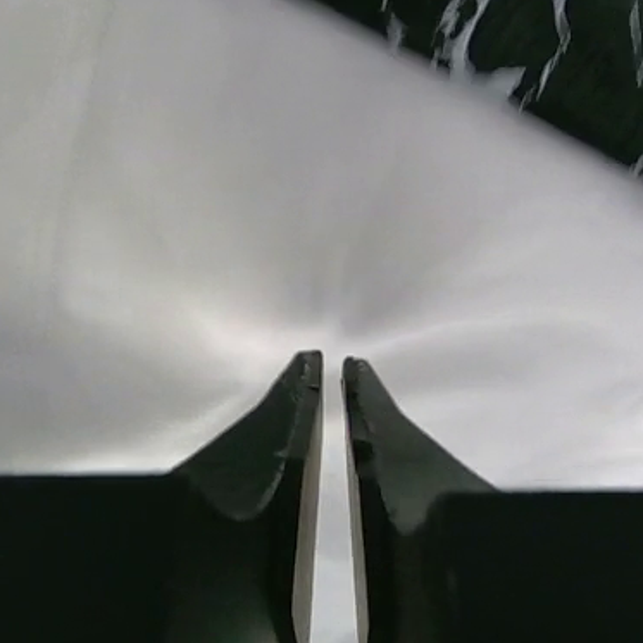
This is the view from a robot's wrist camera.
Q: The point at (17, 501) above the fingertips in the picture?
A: No.
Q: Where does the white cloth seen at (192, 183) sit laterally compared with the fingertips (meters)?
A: Roughly 0.031 meters left for the white cloth seen at (192, 183).
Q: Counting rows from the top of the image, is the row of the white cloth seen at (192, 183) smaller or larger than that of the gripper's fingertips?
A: The row number is smaller for the white cloth seen at (192, 183).
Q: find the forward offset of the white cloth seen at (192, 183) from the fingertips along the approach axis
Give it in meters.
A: Roughly 0.027 meters.
